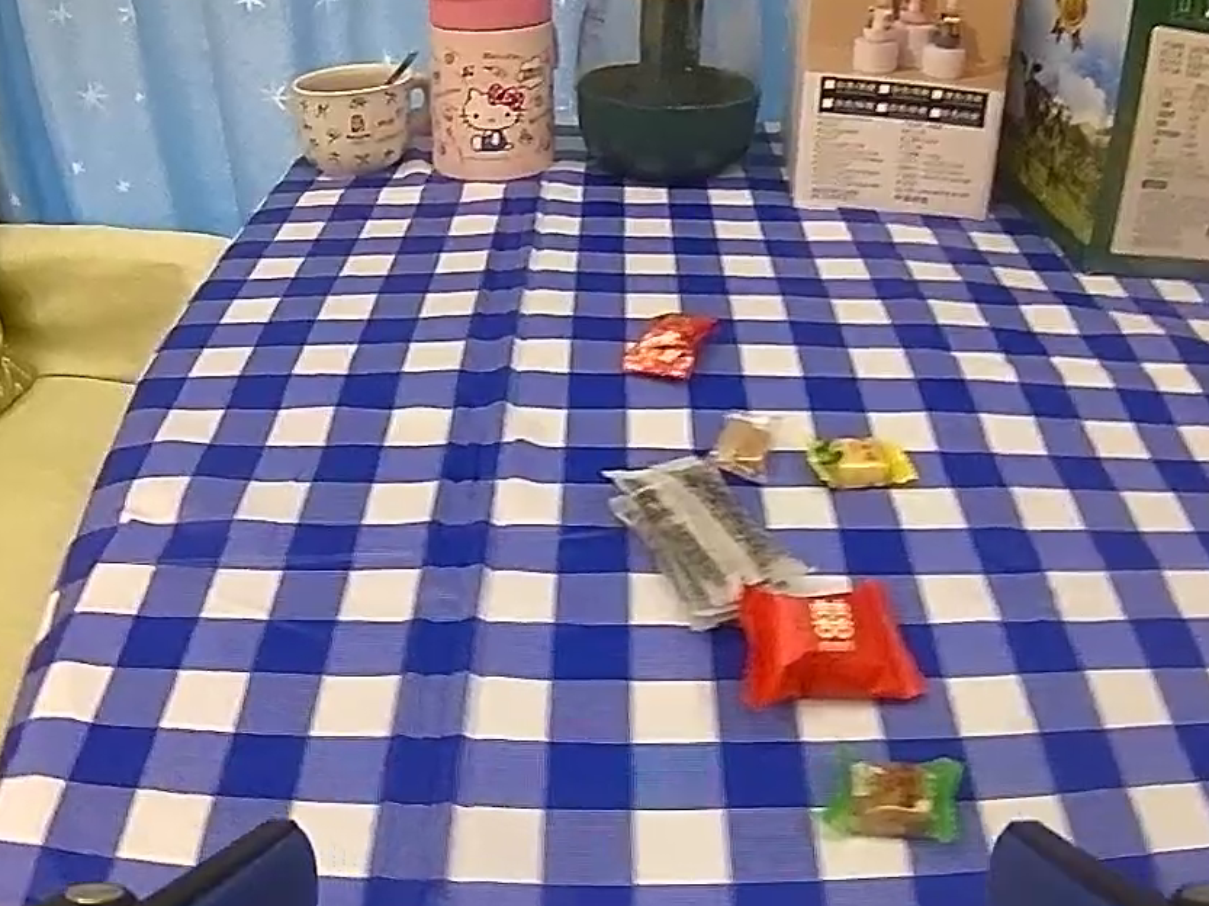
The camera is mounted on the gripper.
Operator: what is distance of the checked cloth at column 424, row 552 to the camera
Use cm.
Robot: 41.5 cm
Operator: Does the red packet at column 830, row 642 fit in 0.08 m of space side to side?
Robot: yes
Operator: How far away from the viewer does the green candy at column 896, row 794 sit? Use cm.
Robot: 32.1 cm
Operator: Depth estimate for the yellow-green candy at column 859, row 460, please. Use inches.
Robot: 17.7 in
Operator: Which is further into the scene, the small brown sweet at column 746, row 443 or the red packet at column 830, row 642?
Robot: the small brown sweet
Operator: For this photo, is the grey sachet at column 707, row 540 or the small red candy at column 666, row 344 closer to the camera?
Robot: the grey sachet
